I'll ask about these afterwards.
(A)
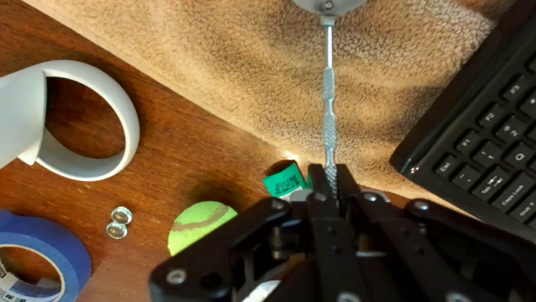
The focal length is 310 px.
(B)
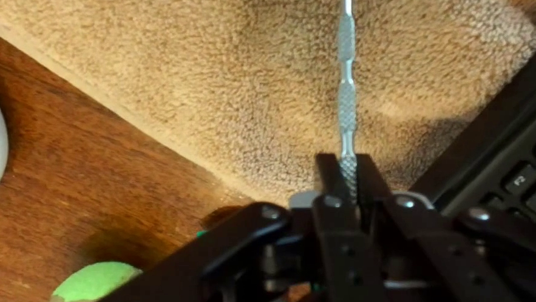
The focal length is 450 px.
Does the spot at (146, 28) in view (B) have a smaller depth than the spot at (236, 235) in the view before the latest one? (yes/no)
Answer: No
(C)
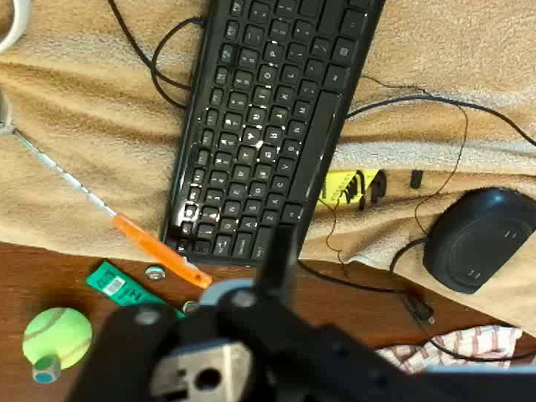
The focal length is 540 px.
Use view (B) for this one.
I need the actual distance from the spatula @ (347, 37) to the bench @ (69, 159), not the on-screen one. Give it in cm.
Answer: About 16.0 centimetres
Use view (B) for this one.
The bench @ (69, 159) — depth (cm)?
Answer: About 23.7 centimetres
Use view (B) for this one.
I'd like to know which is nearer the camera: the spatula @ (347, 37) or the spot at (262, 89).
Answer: The spatula @ (347, 37)
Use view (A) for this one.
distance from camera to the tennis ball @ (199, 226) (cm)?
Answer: About 23.7 centimetres
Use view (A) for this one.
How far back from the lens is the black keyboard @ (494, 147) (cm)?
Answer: About 19.2 centimetres
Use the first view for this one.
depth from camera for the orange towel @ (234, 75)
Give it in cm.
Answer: About 21.9 centimetres
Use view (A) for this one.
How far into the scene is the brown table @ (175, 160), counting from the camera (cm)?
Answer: About 26.6 centimetres
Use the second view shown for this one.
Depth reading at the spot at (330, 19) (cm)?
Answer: About 20.0 centimetres
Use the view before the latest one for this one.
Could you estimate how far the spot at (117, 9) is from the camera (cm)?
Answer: About 19.7 centimetres
